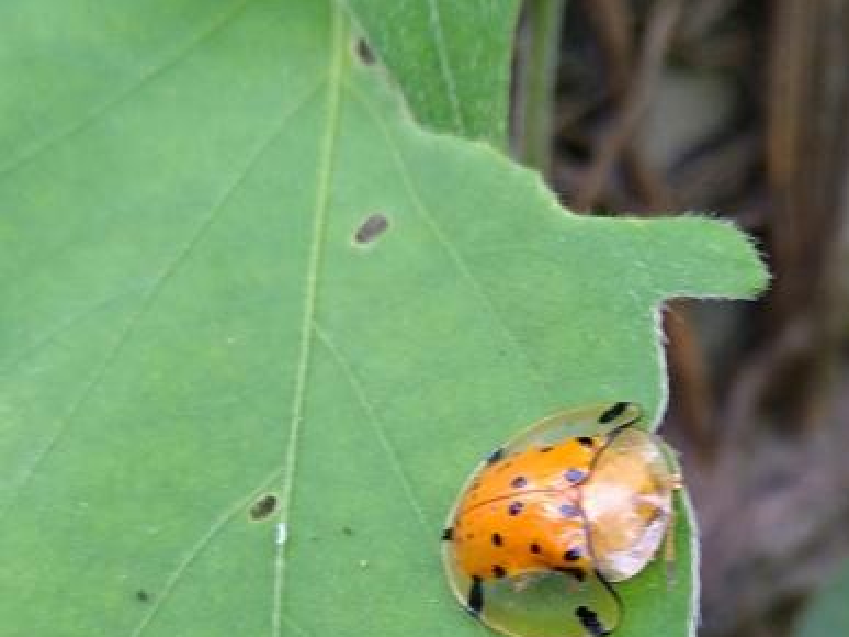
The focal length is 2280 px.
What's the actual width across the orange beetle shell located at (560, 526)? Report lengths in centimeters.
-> 0.8 centimeters
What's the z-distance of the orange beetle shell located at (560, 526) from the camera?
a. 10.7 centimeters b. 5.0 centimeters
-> a.
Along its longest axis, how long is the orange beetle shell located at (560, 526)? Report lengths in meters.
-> 0.012 meters
